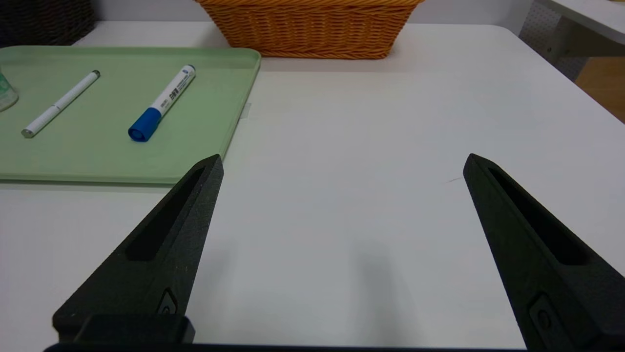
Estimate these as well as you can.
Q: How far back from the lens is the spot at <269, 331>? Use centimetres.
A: 17.8 cm
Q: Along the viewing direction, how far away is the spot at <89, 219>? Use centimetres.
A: 23.6 cm
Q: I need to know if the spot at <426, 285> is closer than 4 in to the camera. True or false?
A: false
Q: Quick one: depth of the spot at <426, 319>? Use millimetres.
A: 182 mm
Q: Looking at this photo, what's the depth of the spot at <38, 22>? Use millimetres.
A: 441 mm
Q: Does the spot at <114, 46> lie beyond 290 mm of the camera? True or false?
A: true
